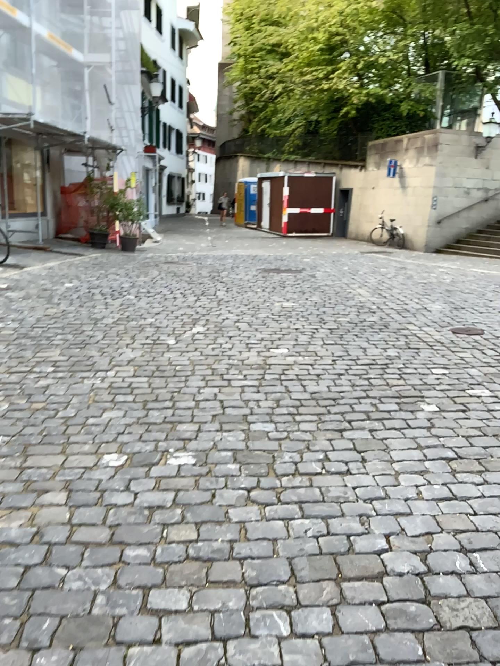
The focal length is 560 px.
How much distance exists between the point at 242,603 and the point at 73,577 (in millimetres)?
623

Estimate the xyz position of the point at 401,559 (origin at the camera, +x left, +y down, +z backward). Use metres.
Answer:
(-0.56, 0.85, -2.07)

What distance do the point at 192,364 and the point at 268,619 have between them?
274cm

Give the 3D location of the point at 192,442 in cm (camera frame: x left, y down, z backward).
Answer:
(32, 61, -304)

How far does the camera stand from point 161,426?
10.6 feet

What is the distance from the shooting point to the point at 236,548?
2141 millimetres

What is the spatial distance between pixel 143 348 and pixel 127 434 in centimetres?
173

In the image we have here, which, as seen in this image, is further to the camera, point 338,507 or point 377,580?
point 338,507

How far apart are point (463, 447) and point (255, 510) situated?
1.24 metres

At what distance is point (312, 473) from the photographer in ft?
8.81

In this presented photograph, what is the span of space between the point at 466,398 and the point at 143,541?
237cm

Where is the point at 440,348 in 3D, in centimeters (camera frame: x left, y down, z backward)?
(-161, 15, -476)

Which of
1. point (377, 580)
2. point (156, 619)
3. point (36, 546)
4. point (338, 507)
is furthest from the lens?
point (338, 507)

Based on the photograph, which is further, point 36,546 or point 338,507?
point 338,507

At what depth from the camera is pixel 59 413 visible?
11.3ft

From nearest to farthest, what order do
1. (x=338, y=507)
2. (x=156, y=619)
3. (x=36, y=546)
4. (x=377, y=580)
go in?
(x=156, y=619)
(x=377, y=580)
(x=36, y=546)
(x=338, y=507)

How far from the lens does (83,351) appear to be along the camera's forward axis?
15.6ft

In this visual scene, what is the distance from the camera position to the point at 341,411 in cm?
344

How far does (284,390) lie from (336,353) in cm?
97

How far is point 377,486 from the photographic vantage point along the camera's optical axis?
8.41 feet

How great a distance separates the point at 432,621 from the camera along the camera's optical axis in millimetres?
1775

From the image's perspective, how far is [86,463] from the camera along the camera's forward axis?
9.23 feet
